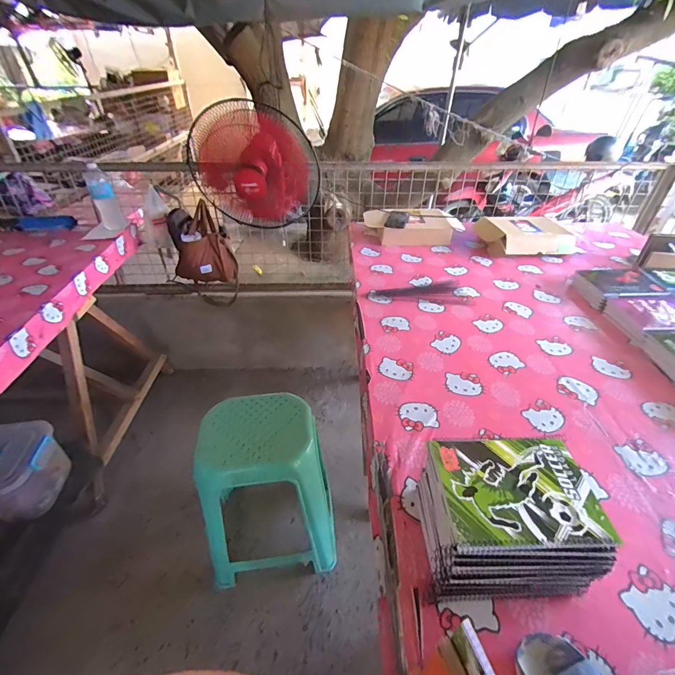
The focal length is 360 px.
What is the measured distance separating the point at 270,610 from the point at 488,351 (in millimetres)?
1099

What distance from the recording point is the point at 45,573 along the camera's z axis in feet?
3.822

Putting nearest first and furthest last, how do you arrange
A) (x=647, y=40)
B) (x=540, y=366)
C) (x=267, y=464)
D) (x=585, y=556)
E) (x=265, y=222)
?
(x=585, y=556)
(x=540, y=366)
(x=267, y=464)
(x=265, y=222)
(x=647, y=40)

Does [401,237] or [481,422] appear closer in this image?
[481,422]

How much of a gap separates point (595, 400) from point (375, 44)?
2.469 m

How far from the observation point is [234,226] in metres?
1.630

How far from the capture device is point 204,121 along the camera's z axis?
43.36 inches

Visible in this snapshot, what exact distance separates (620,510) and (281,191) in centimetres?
148.1

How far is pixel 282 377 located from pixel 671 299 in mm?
1678

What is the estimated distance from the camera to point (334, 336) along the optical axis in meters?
2.044

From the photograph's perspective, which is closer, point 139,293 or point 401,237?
point 401,237

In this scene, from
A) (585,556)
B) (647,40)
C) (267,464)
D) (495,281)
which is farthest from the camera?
(647,40)

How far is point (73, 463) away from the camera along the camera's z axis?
122.6cm

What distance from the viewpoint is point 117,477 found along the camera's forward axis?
1485 mm

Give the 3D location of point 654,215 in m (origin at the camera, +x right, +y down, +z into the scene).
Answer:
(1.455, -0.558, 1.640)

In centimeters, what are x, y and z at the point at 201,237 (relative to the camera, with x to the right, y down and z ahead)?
(-59.0, -43.5, 154.7)

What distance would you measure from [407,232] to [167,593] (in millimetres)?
1529

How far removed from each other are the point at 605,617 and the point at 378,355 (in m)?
0.582

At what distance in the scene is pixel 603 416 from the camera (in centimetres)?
74.1

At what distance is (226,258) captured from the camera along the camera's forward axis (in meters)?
1.586

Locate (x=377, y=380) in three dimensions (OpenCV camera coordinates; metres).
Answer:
(0.091, 0.098, 0.811)

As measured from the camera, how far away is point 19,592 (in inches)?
44.03

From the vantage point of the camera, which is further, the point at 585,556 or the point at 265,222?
the point at 265,222
